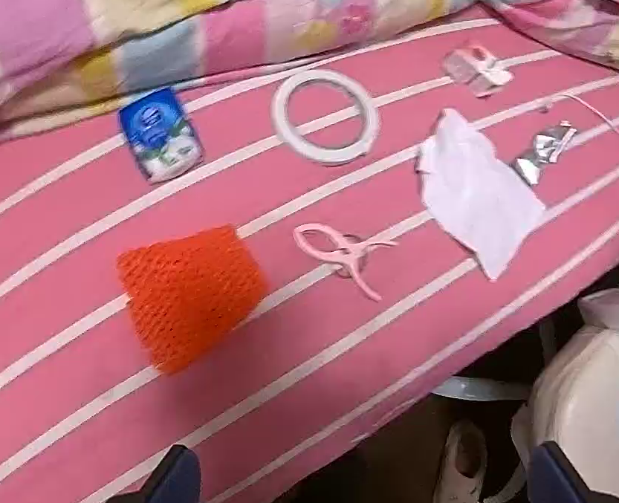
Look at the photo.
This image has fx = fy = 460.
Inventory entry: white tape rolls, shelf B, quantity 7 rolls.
Give the 3D distance separating the small pink-white packet at pixel 475,64 and the pink clip at pixel 342,255. [cm]
26.7

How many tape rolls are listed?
The inventory lists 7 rolls of white tape.

Estimate the distance from the camera to the crumpled silver wrapper at pixel 545,153. [cm]
48.8

How far is the blue packet at pixel 160,134 located from the crumpled silver wrapper at pixel 545,153? [cm]
42.0

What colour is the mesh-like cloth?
Orange

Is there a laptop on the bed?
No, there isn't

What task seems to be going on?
Picking up scattered small items

